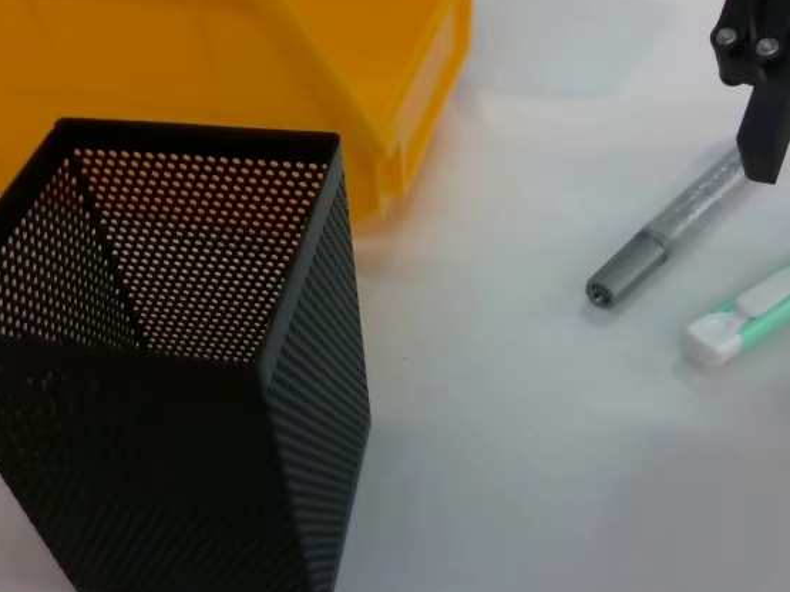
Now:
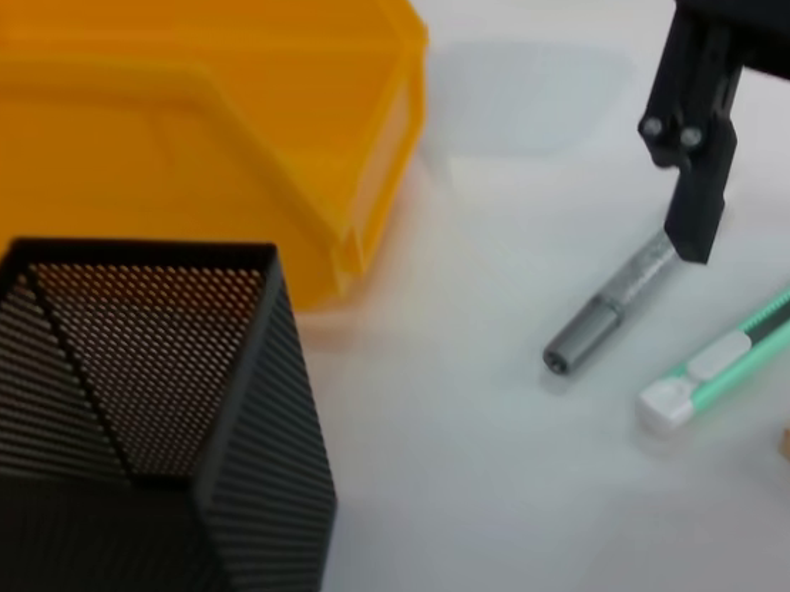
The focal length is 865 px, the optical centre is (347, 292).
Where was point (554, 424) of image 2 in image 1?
[595, 356]
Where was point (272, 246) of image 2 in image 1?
[336, 136]
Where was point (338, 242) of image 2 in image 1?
[383, 157]
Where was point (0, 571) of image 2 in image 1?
[39, 453]
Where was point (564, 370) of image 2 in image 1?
[607, 303]
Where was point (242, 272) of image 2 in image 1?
[299, 165]
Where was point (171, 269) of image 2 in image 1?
[224, 160]
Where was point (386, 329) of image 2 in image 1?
[422, 257]
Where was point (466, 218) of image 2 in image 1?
[506, 152]
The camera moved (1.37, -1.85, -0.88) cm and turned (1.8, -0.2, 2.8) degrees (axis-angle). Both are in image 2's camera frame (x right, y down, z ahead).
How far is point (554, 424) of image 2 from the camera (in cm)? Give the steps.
In image 1: (595, 356)
Lens distortion: small
With the camera's turn undone = (595, 356) rotated by (-1.8, 0.2, -2.8) degrees = (602, 371)
Shift in y = 371 - 424 = -53 px
Pixels from centre = 371 - 292 = 79 px
Depth = (focal length · move down - pixels from centre · move ahead) / shift = (865 · (-1.85) - 79 · (-0.88)) / (-53) = (-1600.25 - (-69.52)) / (-53) = -1530.73 / (-53) = 28.9 cm
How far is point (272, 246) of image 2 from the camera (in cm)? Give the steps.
In image 1: (336, 136)
Lens distortion: small
With the camera's turn undone = (336, 136) rotated by (-1.8, 0.2, -2.8) degrees = (332, 165)
Shift in y = 165 - 246 = -81 px
Pixels from centre = 165 - 292 = -127 px
Depth = (focal length · move down - pixels from centre · move ahead) / shift = (865 · (-1.85) - (-127) · (-0.88)) / (-81) = (-1600.25 - 111.76) / (-81) = -1712.01 / (-81) = 21.1 cm
